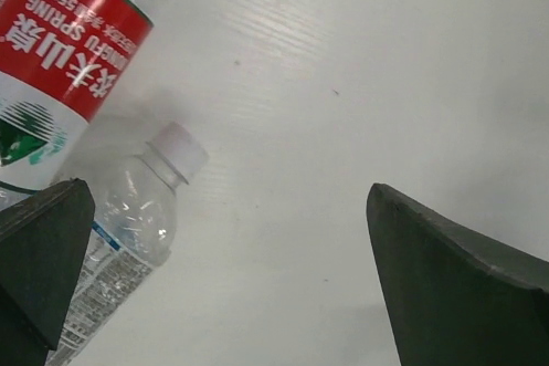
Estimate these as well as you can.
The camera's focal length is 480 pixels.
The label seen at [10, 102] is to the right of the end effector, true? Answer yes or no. No.
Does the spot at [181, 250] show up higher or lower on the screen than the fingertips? Lower.
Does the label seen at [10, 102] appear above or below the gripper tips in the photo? Above.
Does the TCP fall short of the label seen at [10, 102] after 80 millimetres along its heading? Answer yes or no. No.
